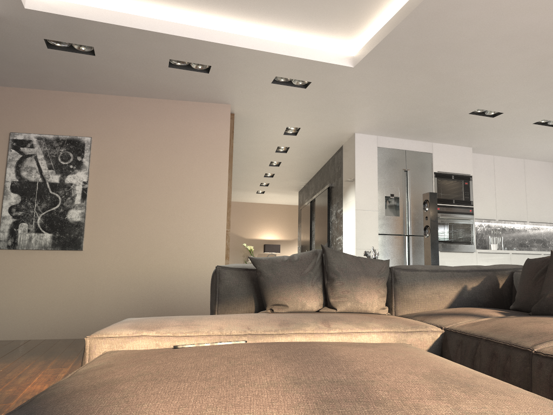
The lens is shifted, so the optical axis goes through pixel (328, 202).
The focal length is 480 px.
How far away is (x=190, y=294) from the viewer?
4.92m

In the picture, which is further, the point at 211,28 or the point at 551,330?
the point at 211,28

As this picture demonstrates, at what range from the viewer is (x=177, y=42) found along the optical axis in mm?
3884

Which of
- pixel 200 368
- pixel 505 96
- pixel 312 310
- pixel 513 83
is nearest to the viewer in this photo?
pixel 200 368

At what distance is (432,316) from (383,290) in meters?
0.33

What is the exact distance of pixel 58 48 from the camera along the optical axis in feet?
13.2

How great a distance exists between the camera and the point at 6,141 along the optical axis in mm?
4758

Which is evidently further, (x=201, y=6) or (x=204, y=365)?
(x=201, y=6)

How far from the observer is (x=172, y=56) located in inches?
163

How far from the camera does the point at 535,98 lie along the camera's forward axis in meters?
5.07

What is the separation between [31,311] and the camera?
15.0 feet

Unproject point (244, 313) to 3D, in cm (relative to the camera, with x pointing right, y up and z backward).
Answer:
(-48, -63, -271)

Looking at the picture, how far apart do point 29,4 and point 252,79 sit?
1859 millimetres

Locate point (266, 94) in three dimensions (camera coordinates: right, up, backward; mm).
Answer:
(-655, 1137, -5007)

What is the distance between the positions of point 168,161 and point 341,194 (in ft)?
8.70

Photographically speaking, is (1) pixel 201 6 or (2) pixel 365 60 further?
(2) pixel 365 60

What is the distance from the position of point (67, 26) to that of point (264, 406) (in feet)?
12.6

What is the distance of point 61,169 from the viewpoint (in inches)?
189

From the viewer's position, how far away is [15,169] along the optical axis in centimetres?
471

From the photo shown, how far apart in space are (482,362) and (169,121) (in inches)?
169

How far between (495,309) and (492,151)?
510 cm

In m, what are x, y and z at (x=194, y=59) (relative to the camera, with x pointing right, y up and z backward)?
(-1.18, 1.26, -4.18)

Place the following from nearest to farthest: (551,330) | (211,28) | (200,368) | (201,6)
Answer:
(200,368)
(551,330)
(201,6)
(211,28)
